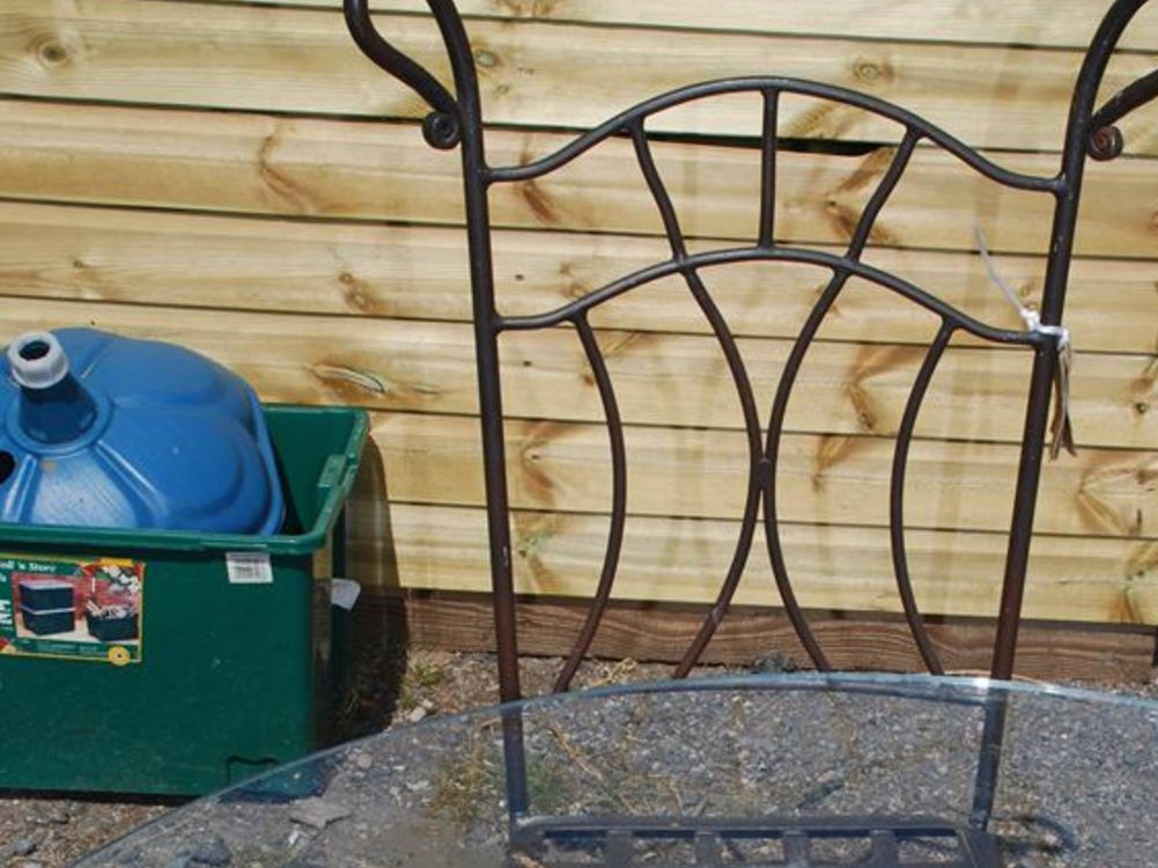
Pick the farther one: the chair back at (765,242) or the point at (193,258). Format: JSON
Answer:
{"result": "point at (193,258)"}
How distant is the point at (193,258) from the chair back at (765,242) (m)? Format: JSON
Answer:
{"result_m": 1.050}
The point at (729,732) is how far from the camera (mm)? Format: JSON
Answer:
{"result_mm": 1959}
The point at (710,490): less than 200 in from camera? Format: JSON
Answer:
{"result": true}
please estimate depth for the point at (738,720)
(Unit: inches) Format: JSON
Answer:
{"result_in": 77.6}
